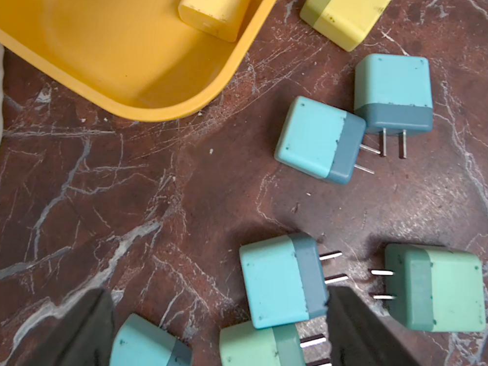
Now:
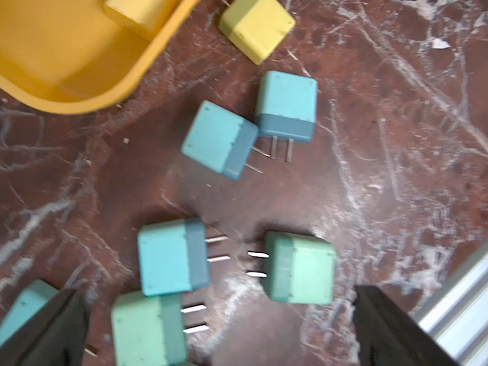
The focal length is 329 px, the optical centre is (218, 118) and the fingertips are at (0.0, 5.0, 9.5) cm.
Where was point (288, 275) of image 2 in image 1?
[428, 297]
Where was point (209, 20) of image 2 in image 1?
[288, 10]
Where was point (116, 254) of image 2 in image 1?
[212, 280]
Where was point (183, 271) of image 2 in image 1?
[299, 296]
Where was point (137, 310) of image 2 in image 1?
[249, 346]
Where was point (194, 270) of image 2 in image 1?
[310, 295]
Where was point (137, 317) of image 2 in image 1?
[250, 355]
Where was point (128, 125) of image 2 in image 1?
[212, 134]
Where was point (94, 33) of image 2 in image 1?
[168, 39]
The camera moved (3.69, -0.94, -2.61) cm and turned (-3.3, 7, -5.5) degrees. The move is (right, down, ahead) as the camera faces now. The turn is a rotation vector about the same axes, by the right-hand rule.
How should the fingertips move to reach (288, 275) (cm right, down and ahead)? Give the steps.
Match in image 1: (428, 297)
Lens distortion: small
Corrected for the turn = (428, 297) rotated by (3.3, -7, 5.5) degrees = (355, 279)
Shift in x = 355 - 288 = 67 px
Pixels from centre = 355 - 218 = 137 px
Depth = (focal length * move right - pixels from centre * move ahead) / shift = (329 * 3.69 - 137 * (-2.61)) / 67 = (1214.01 - (-357.57)) / 67 = 1571.58 / 67 = 23.5 cm
Right of the camera ~ 5.0 cm
Down from the camera ~ 10.5 cm
From the fingertips = (right, down, depth) - fingertips = (5.0, 10.5, 23.5) - (0.0, 5.0, 9.5) = (5.0, 5.5, 14.0) cm
If I closed now, would that point be between the fingertips? no
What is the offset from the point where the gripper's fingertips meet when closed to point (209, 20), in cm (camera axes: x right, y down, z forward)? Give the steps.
Match in image 1: (288, 10)
Lens distortion: small
Corrected for the turn = (288, 10) rotated by (3.3, -7, 5.5) degrees = (259, -4)
Shift in x = 259 - 209 = 50 px
Pixels from centre = 259 - 218 = 41 px
Depth = (focal length * move right - pixels from centre * move ahead) / shift = (329 * 3.69 - 41 * (-2.61)) / 50 = (1214.01 - (-107.01)) / 50 = 1321.02 / 50 = 26.4 cm
Right of the camera ~ -0.7 cm
Down from the camera ~ -7.3 cm
From the fingertips = (right, down, depth) - fingertips = (-0.7, -7.3, 26.4) - (0.0, 5.0, 9.5) = (-0.7, -12.3, 16.9) cm
If I closed now, would that point be between the fingertips? no
